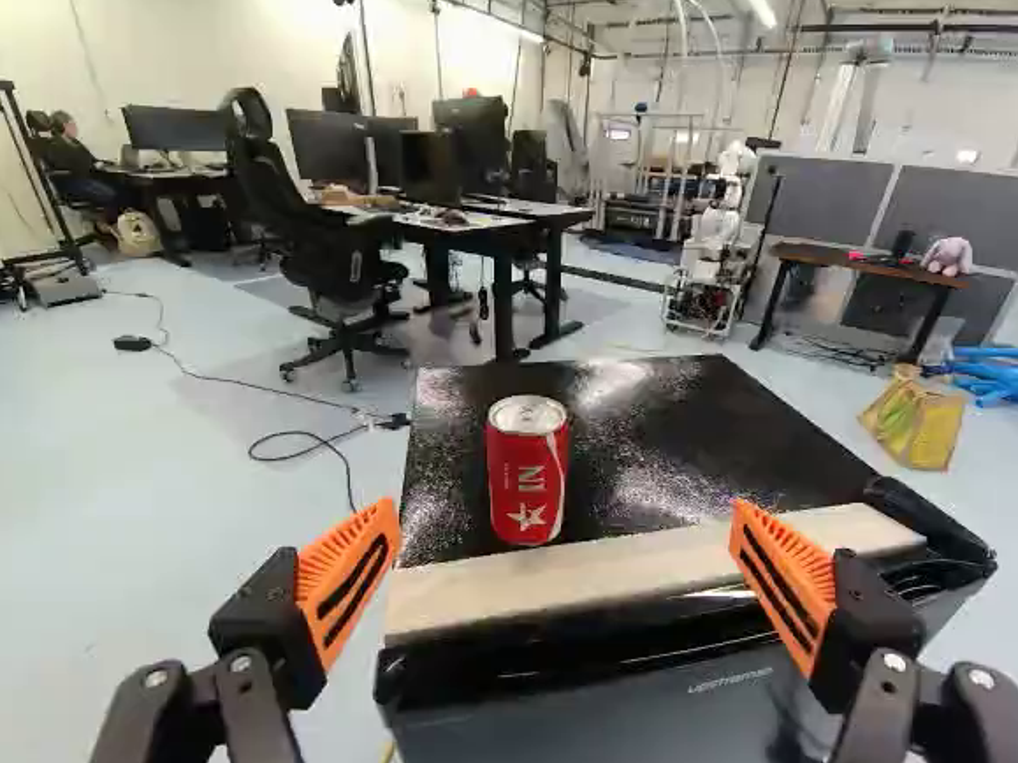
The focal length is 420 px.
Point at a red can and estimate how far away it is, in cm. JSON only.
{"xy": [526, 473], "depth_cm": 28.8}
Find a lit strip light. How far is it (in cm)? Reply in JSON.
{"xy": [756, 6], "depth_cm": 524.4}
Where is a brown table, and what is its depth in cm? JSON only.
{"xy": [862, 261], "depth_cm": 254.8}
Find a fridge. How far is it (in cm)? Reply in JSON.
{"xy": [723, 422], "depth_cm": 49.9}
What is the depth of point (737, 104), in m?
6.258
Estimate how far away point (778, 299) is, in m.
2.936
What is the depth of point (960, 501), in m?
1.653
